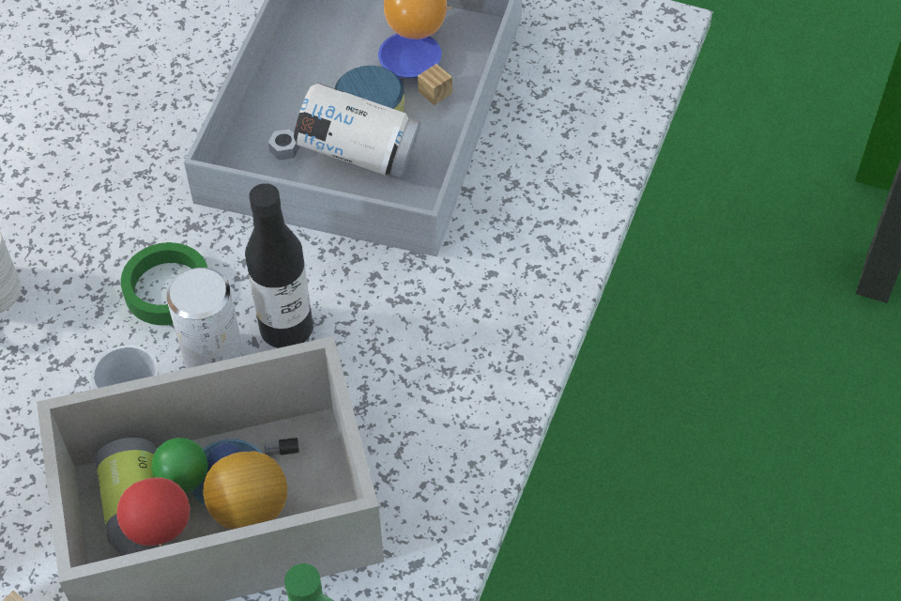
**If you measured straight from the bottle located at <277, 272> to the can located at <204, 316> with a ruler, what would you get?
[A] 0.15 m [B] 0.09 m [C] 0.48 m [D] 0.27 m**
B

**Not the pixel distance, the real one: how far is the nut located at <282, 139> from the ball located at <180, 463>?
[A] 0.77 m [B] 0.50 m [C] 0.32 m**
B

**The bottle located at <277, 272> is how far from the camera?
[A] 3.18 m [B] 1.57 m [C] 6.47 m**
B

**Find the distance between the spot at pixel <1, 32> and the spot at pixel <639, 575>.
[A] 0.40 m [B] 0.23 m [C] 0.68 m [D] 1.17 m**
D

**Tell me the distance from the viewpoint to the can located at <204, 316>.
[A] 2.27 m [B] 1.56 m**
B

**What's the distance from my viewpoint to the ball located at <180, 463>?
[A] 5.96 m [B] 1.50 m [C] 2.99 m**
B

